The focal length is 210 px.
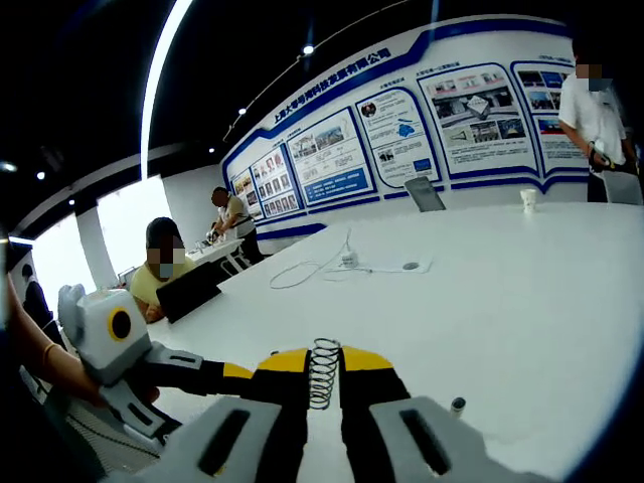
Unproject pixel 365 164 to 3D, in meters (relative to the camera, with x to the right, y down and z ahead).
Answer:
(0.459, -0.967, 2.255)

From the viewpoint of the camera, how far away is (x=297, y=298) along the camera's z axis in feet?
1.609

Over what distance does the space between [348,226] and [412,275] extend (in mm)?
721

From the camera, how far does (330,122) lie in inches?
89.13

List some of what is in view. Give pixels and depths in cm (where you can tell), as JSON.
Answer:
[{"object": "small steel spring", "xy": [322, 370]}, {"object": "table", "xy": [242, 312], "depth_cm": 49.0}]

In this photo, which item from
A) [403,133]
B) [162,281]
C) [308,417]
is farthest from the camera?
[403,133]

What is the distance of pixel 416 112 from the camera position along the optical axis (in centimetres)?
162.3

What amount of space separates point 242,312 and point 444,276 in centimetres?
47.8

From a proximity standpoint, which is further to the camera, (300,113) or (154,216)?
(154,216)

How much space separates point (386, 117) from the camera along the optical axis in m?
1.836

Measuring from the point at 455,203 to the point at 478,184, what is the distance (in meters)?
0.325

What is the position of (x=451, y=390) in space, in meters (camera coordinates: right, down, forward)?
(0.133, 0.150, 0.156)

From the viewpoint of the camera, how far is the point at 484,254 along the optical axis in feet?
1.291

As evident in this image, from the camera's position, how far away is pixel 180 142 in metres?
2.990

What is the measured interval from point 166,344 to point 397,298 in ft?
1.872

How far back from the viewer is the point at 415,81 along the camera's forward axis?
1448 millimetres

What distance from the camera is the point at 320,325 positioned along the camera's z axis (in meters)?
0.359

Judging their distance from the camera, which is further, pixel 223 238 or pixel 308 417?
pixel 223 238
